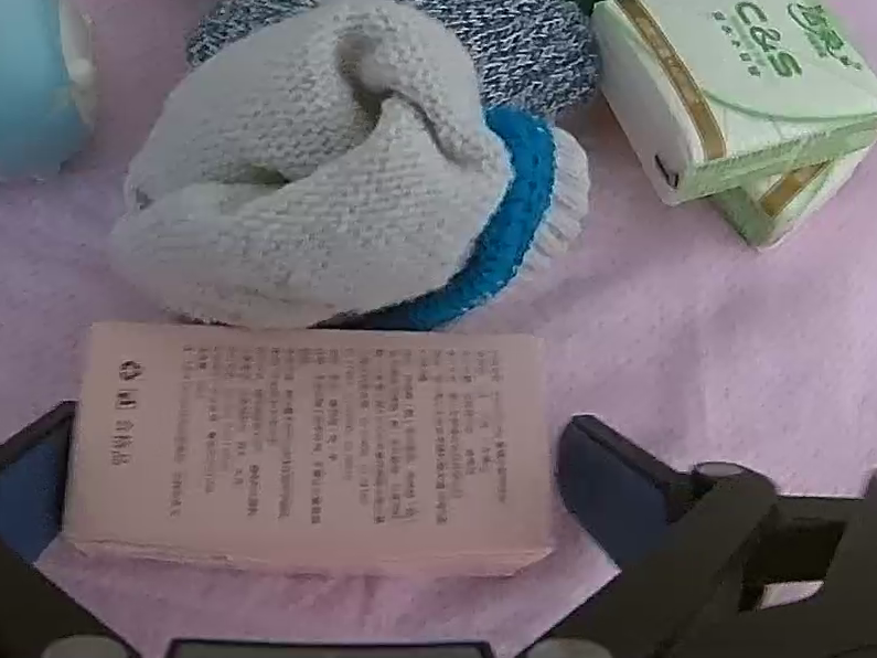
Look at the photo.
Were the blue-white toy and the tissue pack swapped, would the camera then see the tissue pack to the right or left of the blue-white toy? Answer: left
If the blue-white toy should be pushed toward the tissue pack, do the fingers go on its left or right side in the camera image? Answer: left
